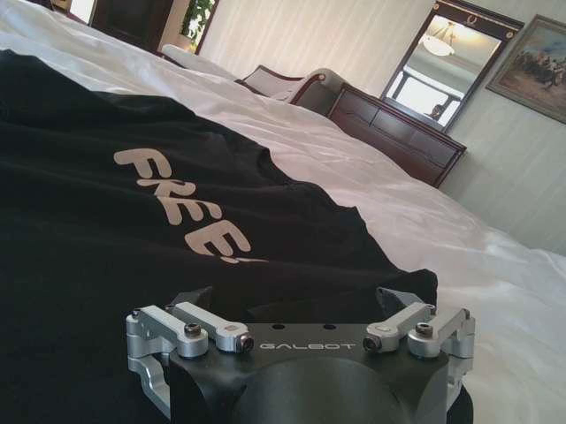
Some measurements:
Which lies at a shorter distance from the camera: the spot at pixel (300, 121) or the spot at pixel (126, 132)?

The spot at pixel (126, 132).

Find the depth of the spot at pixel (272, 78).

12.0 ft.

Q: distance between the spot at pixel (86, 67) and the spot at pixel (44, 18)?

0.4 ft.

Give the depth of the spot at pixel (44, 18) relative to the camera.

1.7 ft.

Checking: how far is the spot at pixel (507, 144) from the spot at pixel (126, 132)?

10.8 ft.

Is the spot at pixel (86, 67) nearer than 0.9 ft to the camera or not? (yes/no)

No.

